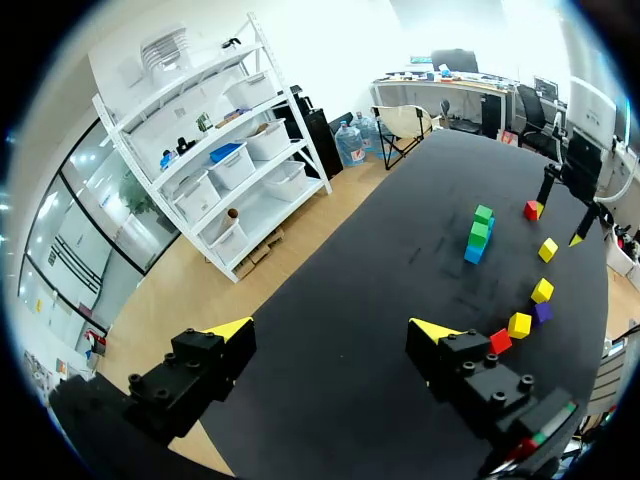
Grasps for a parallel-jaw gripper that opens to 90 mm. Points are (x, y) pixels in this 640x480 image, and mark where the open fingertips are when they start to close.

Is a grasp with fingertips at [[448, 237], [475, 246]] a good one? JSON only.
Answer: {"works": false, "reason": "finger_hits_object"}

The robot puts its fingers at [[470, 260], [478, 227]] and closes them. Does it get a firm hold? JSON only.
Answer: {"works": true}

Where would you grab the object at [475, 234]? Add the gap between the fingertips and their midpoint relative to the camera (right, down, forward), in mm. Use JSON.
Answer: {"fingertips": [[463, 238], [489, 248]], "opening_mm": 53, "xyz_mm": [257, -1, 305]}

